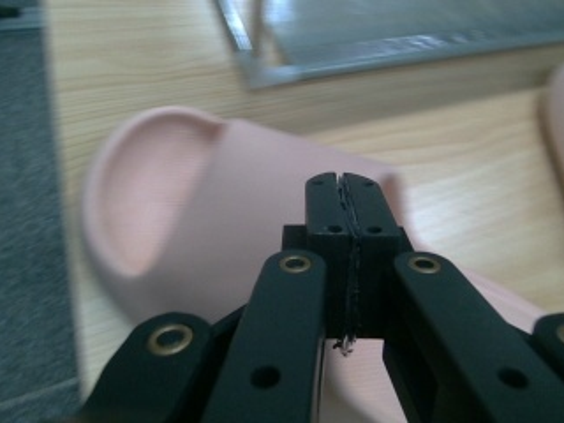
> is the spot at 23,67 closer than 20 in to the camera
No.
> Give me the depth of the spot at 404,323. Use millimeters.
74
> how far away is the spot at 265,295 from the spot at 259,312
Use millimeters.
5
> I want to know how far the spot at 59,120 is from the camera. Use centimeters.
22.9
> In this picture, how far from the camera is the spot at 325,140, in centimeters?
24.2
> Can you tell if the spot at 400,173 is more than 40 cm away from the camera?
No.
